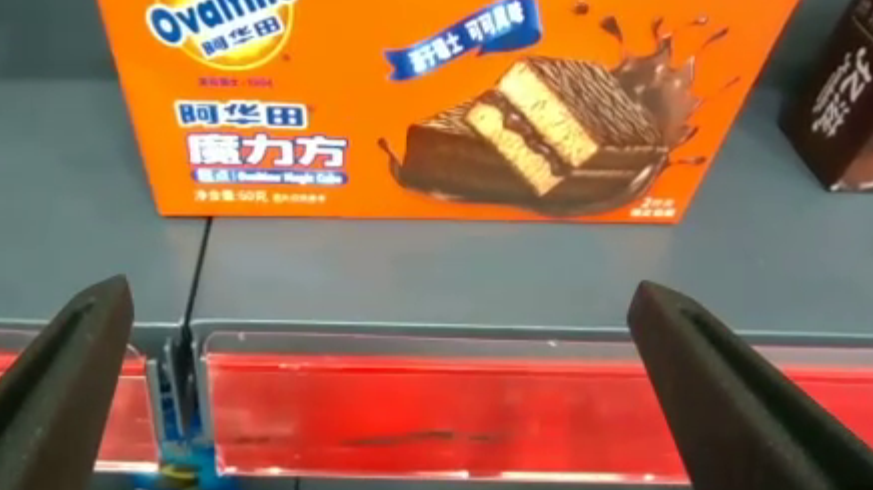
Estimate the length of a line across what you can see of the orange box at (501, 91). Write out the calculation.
Actual size ≈ 17.7 cm
Opposite edges: (125, 91), (747, 91)
Size in pixels = 747 - 125 = 622 px
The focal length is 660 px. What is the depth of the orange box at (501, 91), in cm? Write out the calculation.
Depth = focal length · actual size / size in pixels = 660 · 17.7 / 622 = 18.8 cm
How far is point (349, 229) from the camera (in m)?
0.22
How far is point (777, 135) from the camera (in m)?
0.25
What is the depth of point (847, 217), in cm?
22.1
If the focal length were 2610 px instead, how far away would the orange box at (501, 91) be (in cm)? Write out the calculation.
Depth = focal length · actual size / size in pixels = 2610 · 17.7 / 622 = 74.3 cm
